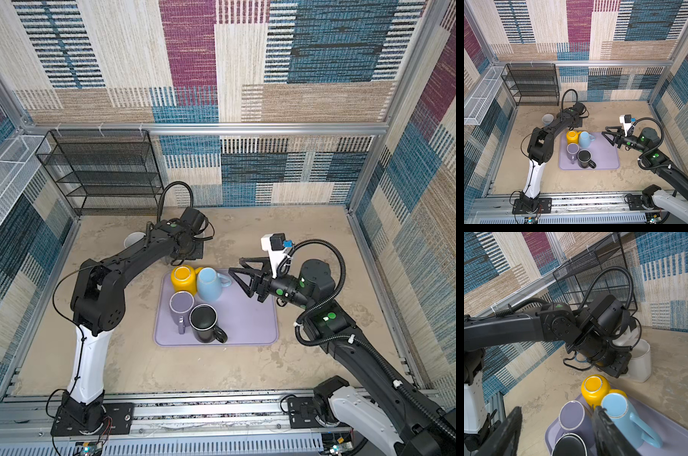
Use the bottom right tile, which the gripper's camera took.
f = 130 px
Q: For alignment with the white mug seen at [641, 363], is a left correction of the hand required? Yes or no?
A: no
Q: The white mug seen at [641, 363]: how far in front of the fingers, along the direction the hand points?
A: It's 0.227 meters.
